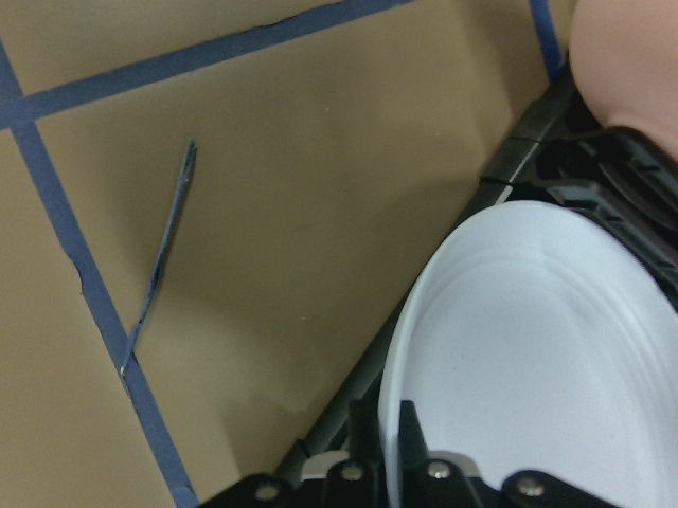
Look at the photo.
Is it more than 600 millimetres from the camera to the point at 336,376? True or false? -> false
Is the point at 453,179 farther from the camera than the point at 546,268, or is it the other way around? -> the point at 453,179
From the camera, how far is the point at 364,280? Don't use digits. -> two hundred thirty-nine millimetres
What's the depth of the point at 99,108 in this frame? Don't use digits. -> two hundred five millimetres
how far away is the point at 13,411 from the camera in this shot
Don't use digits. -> two hundred two millimetres
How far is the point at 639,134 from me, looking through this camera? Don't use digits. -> two hundred twenty-three millimetres
